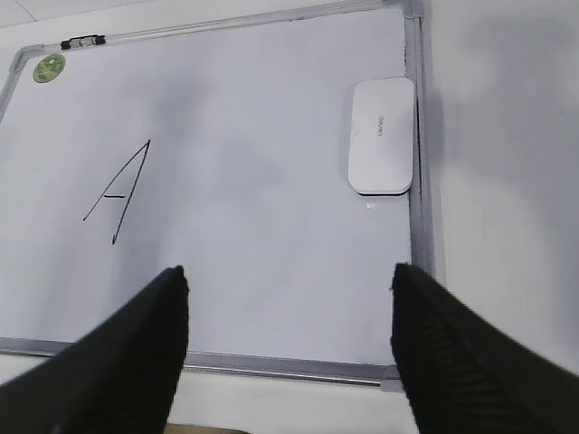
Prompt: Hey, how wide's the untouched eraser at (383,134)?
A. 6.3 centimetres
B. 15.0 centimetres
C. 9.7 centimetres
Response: A

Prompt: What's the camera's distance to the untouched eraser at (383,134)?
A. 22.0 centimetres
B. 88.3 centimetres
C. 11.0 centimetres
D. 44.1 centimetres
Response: D

